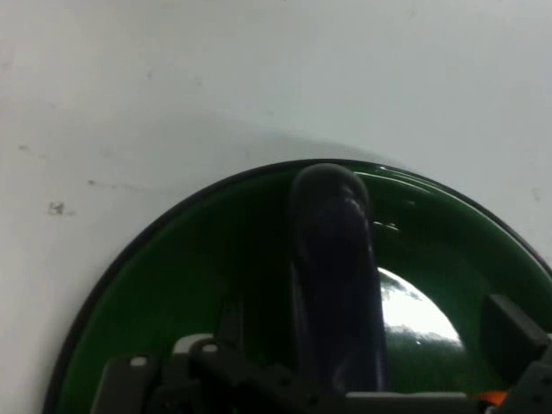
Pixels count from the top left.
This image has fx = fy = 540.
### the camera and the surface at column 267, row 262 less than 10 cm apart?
No

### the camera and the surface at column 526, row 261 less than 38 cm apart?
Yes

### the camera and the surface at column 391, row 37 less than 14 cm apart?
No

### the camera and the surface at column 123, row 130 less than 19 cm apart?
No

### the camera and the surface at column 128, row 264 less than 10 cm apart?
No

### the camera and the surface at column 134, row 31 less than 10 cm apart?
No

